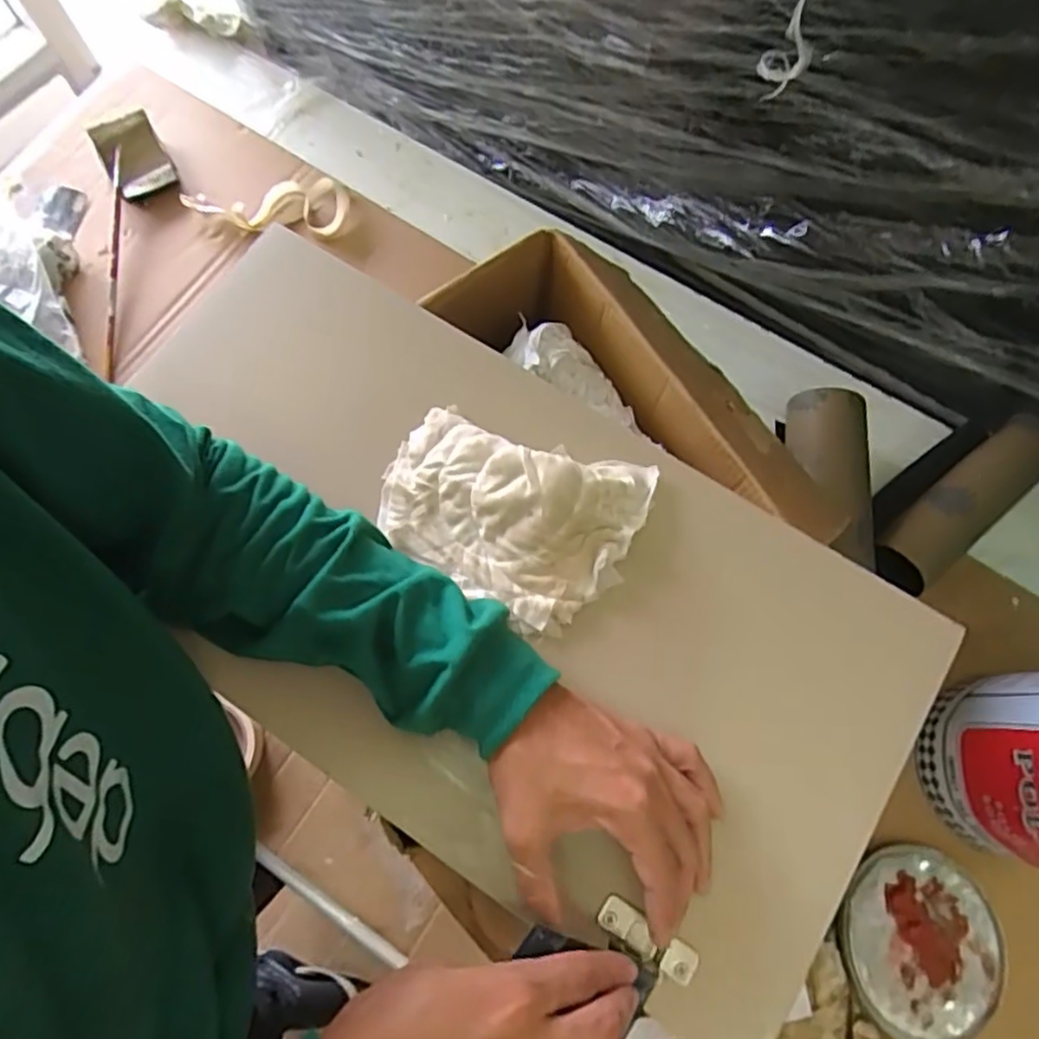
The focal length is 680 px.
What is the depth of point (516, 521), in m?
0.443
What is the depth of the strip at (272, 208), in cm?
79.6
